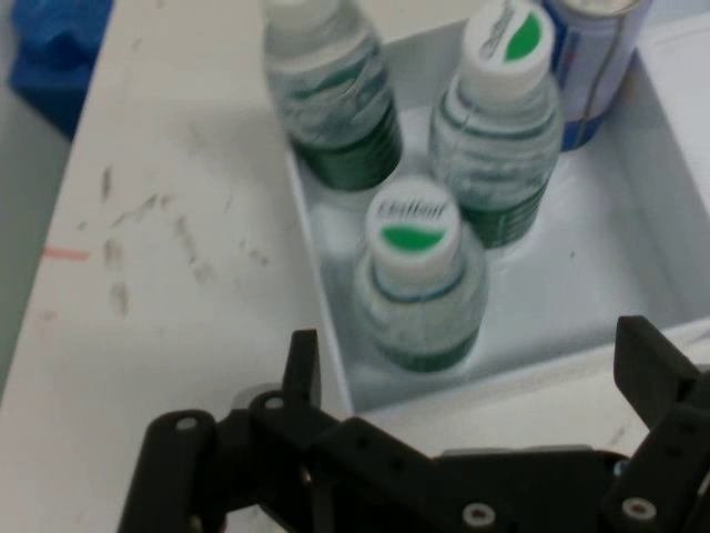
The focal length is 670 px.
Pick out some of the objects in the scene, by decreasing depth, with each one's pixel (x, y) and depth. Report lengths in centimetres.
- blue plastic object: [60, 40], 58.8 cm
- white box: [622, 225], 40.7 cm
- blue beverage can: [596, 40], 31.7 cm
- clear plastic water bottle: [328, 83], 29.9 cm
- clear plastic water bottle: [496, 131], 27.1 cm
- clear plastic water bottle: [421, 284], 24.6 cm

